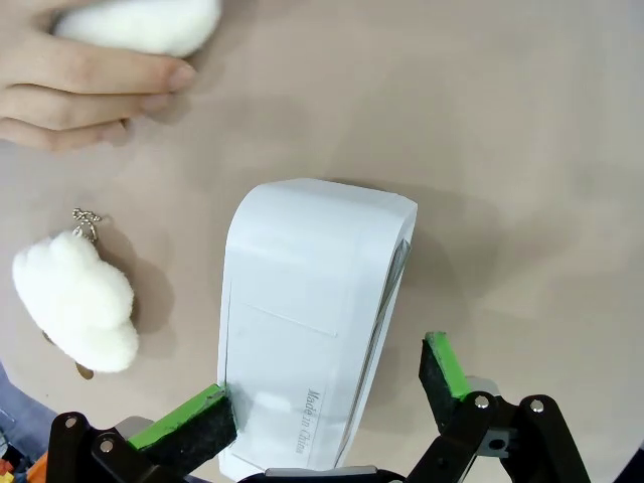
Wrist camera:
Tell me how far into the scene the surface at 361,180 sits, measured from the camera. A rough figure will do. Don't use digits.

sixteen centimetres

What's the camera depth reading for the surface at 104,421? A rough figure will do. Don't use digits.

twenty-four centimetres

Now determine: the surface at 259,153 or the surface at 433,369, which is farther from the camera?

the surface at 259,153

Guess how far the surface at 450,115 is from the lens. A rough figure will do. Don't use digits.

fifteen centimetres

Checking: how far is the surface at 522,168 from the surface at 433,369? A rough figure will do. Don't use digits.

ten centimetres

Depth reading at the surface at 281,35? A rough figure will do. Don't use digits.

fifteen centimetres

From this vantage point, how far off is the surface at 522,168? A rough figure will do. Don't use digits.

fifteen centimetres

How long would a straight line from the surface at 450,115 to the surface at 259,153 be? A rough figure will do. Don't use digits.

nine centimetres

